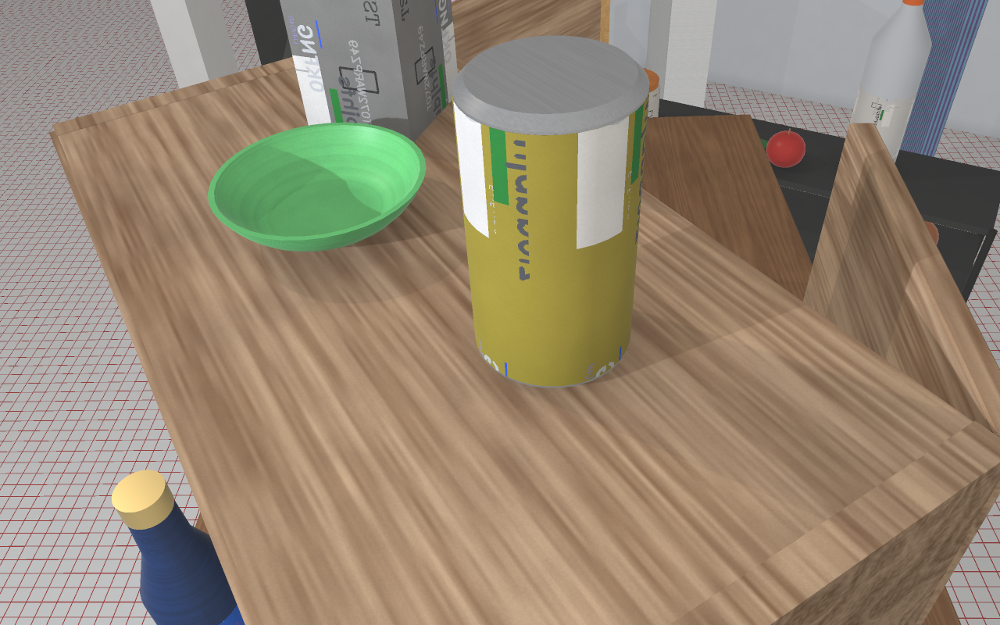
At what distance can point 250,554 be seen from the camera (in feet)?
0.917

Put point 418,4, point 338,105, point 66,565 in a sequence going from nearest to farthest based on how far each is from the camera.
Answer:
point 418,4 → point 338,105 → point 66,565

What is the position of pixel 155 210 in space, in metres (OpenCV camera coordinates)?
(-0.186, -0.055, 0.442)

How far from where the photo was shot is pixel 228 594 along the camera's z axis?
1.741 ft

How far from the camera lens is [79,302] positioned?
235.3 centimetres

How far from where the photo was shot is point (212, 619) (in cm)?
52.7

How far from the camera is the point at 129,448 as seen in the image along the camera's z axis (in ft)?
6.345

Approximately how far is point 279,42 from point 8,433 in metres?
1.947

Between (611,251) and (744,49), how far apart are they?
303.4cm

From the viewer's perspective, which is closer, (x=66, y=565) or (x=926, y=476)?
(x=926, y=476)

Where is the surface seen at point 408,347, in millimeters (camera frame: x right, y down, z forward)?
(-39, 15, 352)

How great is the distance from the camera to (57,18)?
4019 millimetres

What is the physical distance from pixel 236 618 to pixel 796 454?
406mm

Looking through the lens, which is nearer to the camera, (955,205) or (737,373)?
(737,373)

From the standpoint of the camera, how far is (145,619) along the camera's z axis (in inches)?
63.22

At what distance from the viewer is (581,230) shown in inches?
10.82

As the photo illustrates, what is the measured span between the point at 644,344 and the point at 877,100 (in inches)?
46.30
